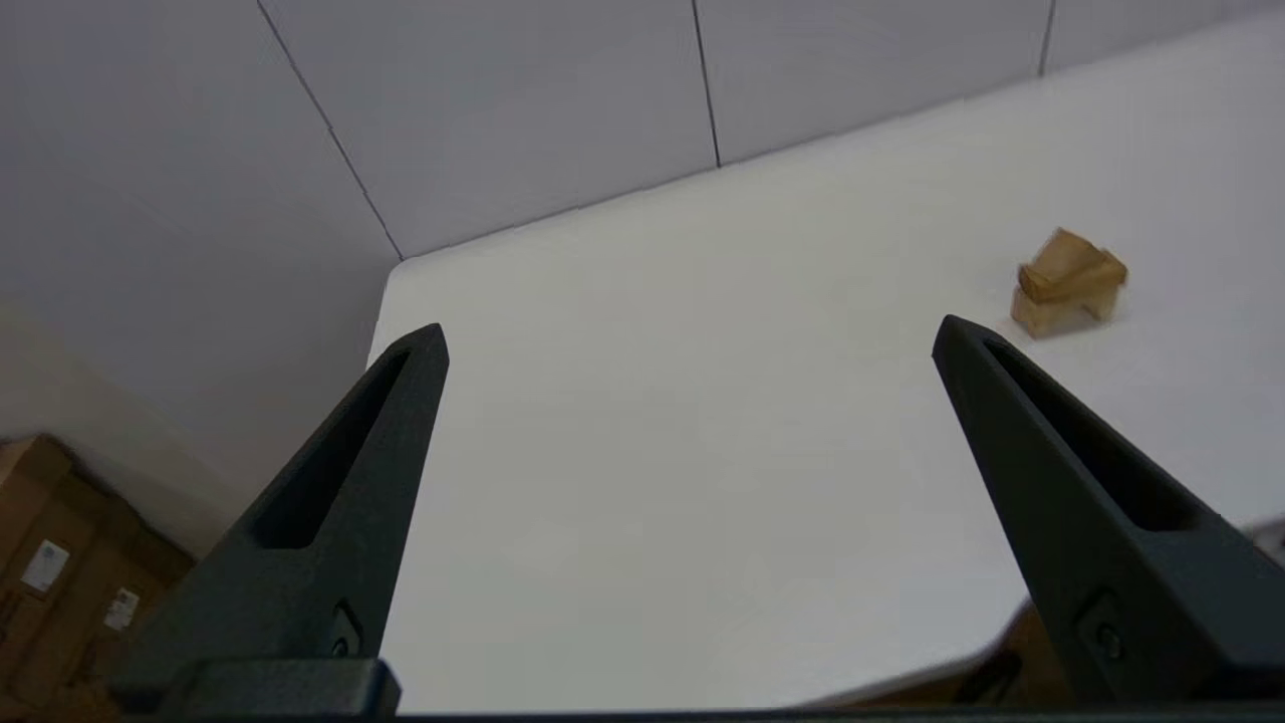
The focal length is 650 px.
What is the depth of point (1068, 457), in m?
0.08
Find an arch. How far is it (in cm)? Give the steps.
Pixel: (1053, 311)
Edges: (1041, 337), (1091, 243)
Span in pixels = sqrt((1091 - 1041)^2 + (337 - 243)^2) = 106 px
True span: about 7.3 cm
Distance from the camera = focal length * true span / span in pixels = 650 * 7.3 / 106 = 44.8 cm
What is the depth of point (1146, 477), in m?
0.08
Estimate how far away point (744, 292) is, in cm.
59.0
